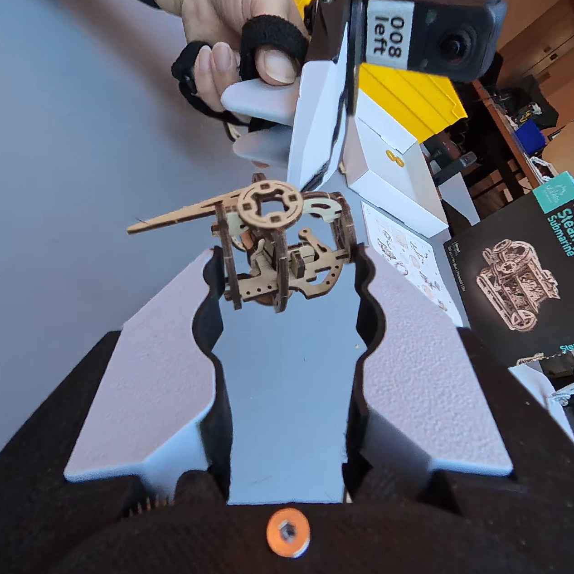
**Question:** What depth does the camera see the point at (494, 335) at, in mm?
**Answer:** approx. 446 mm

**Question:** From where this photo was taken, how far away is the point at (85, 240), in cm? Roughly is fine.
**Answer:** approx. 20 cm

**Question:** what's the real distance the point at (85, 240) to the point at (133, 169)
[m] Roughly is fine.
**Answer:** approx. 0.07 m

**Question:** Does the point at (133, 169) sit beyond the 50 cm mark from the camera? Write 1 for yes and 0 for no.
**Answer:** 0

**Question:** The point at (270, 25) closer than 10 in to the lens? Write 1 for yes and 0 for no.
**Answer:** 1

